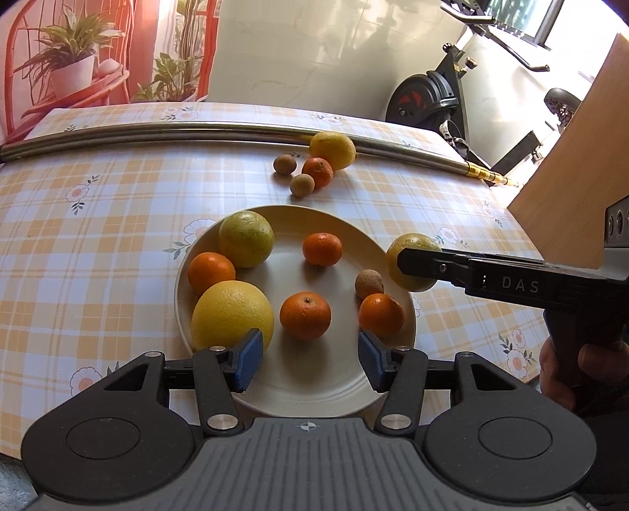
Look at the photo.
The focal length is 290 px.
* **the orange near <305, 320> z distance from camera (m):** 0.201
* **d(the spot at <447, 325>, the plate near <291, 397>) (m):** 0.181
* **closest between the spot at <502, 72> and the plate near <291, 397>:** plate near <291, 397>
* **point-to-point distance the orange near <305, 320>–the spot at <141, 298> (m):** 0.137
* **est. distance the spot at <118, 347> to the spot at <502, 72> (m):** 1.623
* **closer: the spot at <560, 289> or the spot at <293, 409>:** spot at <560, 289>
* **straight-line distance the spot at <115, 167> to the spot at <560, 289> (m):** 0.432
